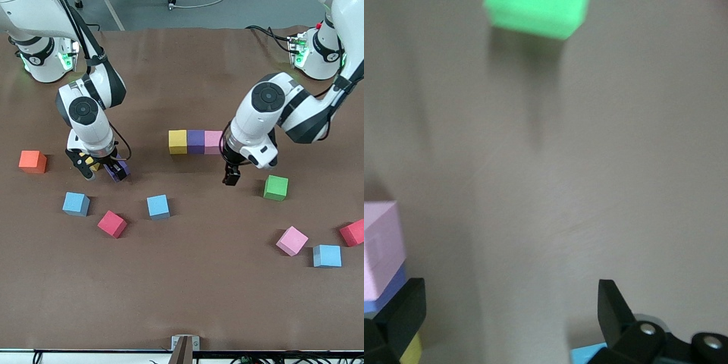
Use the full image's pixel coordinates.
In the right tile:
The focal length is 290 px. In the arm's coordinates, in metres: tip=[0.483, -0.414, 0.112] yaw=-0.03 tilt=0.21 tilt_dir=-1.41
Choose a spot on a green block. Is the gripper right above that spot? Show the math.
Green block: pixel (535, 15)
Where the gripper would land: (514, 214)
Error right in the image ≈ 0.019 m
Error up in the image ≈ 0.155 m
Image right, in the arm's axes = (cos(yaw), sin(yaw)) = (cos(-0.03), sin(-0.03)) = (1.000, -0.030)
Image up, in the arm's axes = (-sin(yaw), cos(yaw)) = (0.030, 1.000)
Move = error right × image right + error up × image up = 0.019 × (1.000, -0.030) + 0.155 × (0.030, 1.000) = (0.024, 0.154) m
Target = tip + move = (0.483, -0.414) + (0.024, 0.154) = (0.507, -0.260) m
Length of the move = √(0.024² + 0.154²) = 0.156 m
Lined up (within 0.02 m)? 0.156 ≥ 0.02, so no
